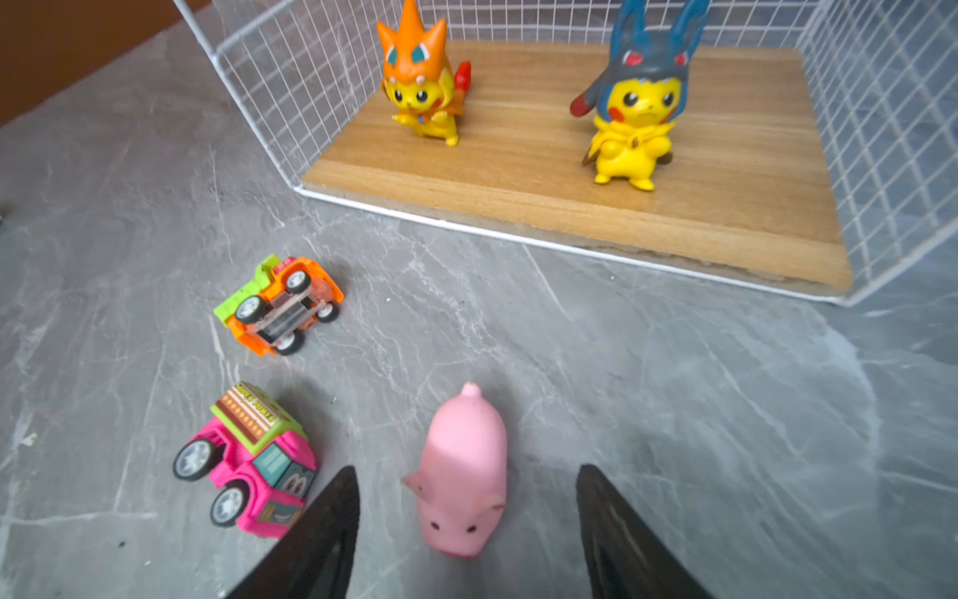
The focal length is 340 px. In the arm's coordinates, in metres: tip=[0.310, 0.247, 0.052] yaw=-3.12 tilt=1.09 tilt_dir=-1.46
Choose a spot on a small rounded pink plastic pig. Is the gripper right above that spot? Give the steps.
Small rounded pink plastic pig: pixel (463, 450)
Going straight down, the gripper lands at: (469, 487)
Error right in the image ≈ -0.002 m
Error up in the image ≈ 0.010 m
Image right, in the arm's axes = (cos(yaw), sin(yaw)) = (cos(-3.12), sin(-3.12)) = (-1.000, -0.022)
Image up, in the arm's axes = (-sin(yaw), cos(yaw)) = (0.022, -1.000)
Move = error right × image right + error up × image up = -0.002 × (-1.000, -0.022) + 0.010 × (0.022, -1.000) = (0.002, -0.010) m
Target = tip + move = (0.310, 0.247) + (0.002, -0.010) = (0.312, 0.237) m
Distance to move = √(0.002² + (-0.010)²) = 0.010 m
Lined up (within 0.02 m)? 0.010 < 0.02, so yes
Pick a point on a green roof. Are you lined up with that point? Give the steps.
Green roof: pixel (256, 416)
Going straight down, the gripper lands at: (469, 487)
Error right in the image ≈ -0.082 m
Error up in the image ≈ 0.025 m
Image right, in the arm's axes = (cos(yaw), sin(yaw)) = (cos(-3.12), sin(-3.12)) = (-1.000, -0.022)
Image up, in the arm's axes = (-sin(yaw), cos(yaw)) = (0.022, -1.000)
Move = error right × image right + error up × image up = -0.082 × (-1.000, -0.022) + 0.025 × (0.022, -1.000) = (0.083, -0.023) m
Target = tip + move = (0.310, 0.247) + (0.083, -0.023) = (0.393, 0.224) m
Distance to move = √(0.083² + (-0.023)²) = 0.086 m
Lined up (within 0.02 m)? 0.086 ≥ 0.02, so no
